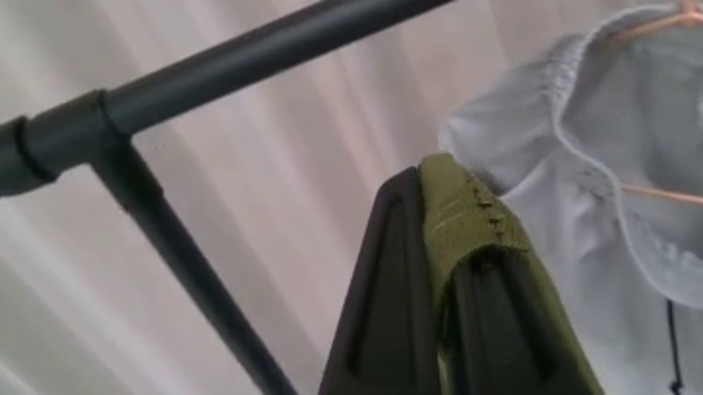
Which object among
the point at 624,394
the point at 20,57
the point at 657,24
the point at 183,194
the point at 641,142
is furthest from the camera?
the point at 183,194

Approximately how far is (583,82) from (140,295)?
0.96m

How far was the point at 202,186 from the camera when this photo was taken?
106.2 centimetres

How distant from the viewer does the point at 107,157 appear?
32.3 centimetres

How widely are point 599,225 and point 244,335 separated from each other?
25.6cm

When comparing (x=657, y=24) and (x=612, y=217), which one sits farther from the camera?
(x=612, y=217)

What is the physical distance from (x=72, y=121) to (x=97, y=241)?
2.783 feet

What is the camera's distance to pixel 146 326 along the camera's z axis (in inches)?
47.29

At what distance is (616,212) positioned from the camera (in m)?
0.40

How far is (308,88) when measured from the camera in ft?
3.27

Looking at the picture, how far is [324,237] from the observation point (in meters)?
1.16

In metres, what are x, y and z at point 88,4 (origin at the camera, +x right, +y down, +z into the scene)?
(-0.358, -0.262, 0.870)

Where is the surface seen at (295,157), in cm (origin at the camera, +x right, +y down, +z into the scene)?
(-9.2, -6.5, 106.2)

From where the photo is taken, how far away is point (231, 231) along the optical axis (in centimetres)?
112.0

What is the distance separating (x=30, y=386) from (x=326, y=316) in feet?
1.91

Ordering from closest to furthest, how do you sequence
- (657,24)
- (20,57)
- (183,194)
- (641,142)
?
(657,24)
(641,142)
(20,57)
(183,194)

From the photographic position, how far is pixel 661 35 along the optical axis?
0.34 meters

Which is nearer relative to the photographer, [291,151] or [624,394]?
[624,394]

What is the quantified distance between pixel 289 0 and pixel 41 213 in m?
0.53

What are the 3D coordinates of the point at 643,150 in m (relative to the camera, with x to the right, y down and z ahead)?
(0.194, -0.031, 0.409)

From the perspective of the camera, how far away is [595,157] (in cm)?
41.3

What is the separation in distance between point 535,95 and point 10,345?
3.638 feet
